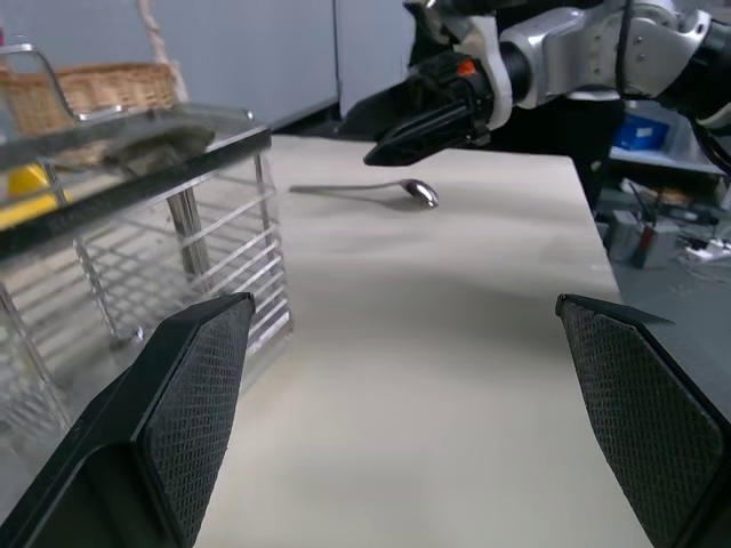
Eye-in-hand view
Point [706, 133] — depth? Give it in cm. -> approx. 31.7 cm
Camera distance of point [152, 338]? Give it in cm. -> approx. 7.3 cm
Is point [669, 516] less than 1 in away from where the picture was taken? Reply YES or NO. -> NO
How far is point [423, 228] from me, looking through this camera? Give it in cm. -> approx. 43.1 cm
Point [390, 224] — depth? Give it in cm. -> approx. 43.8 cm
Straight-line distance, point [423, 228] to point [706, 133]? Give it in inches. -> approx. 8.9 in
